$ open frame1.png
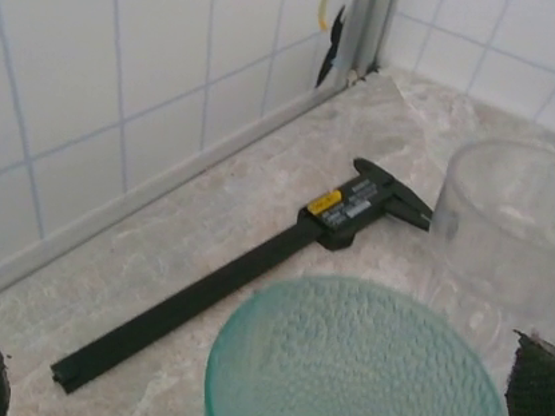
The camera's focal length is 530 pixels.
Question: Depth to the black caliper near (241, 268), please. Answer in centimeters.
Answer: Approximately 28.3 cm.

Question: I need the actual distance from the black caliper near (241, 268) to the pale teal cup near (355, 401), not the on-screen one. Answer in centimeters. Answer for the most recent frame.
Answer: Approximately 10.9 cm.

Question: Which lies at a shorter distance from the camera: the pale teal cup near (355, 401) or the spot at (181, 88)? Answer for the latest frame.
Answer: The pale teal cup near (355, 401).

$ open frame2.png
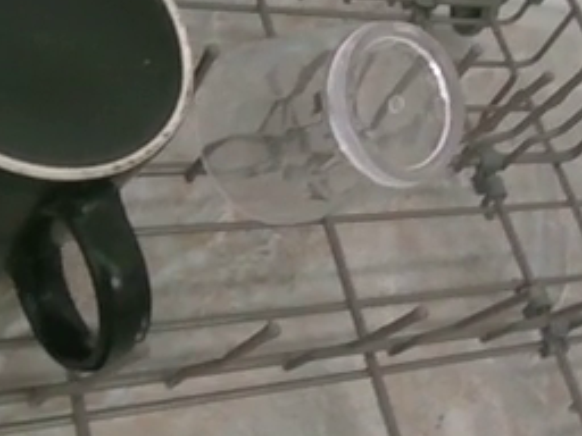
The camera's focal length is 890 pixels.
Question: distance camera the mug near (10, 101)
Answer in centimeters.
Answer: Approximately 22.9 cm.

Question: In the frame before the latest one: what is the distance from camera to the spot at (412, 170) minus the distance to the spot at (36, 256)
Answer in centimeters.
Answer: Approximately 6.2 cm.

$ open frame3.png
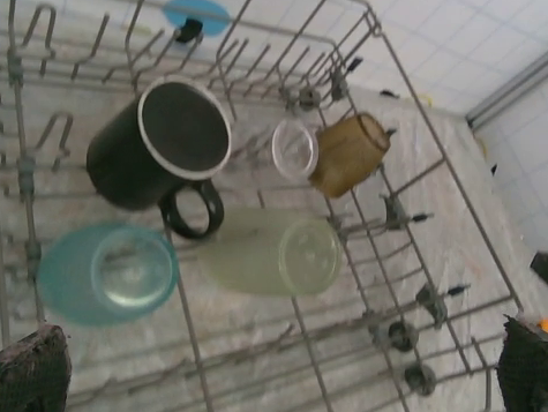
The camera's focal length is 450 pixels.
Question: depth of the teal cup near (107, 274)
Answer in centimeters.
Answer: Approximately 28.8 cm.

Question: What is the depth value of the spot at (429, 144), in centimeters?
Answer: Approximately 77.3 cm.

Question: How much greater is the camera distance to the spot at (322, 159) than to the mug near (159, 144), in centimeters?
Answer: Approximately 16.1 cm.

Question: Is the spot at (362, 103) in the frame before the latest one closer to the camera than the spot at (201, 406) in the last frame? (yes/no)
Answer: Yes.

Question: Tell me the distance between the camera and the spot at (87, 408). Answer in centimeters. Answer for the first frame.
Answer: Approximately 22.1 cm.

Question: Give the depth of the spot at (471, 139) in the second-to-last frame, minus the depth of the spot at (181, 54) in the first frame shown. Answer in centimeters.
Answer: 5.9 cm.

